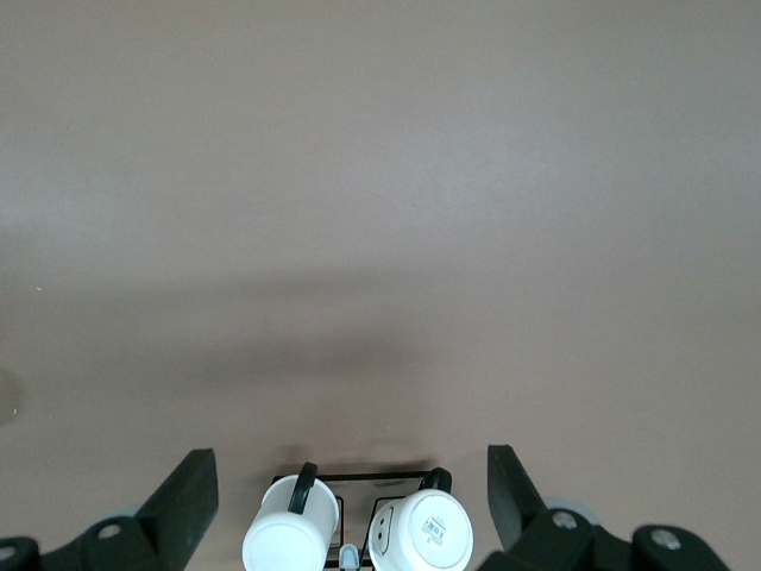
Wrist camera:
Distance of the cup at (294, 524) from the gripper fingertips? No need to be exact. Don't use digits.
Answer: thirty-six centimetres
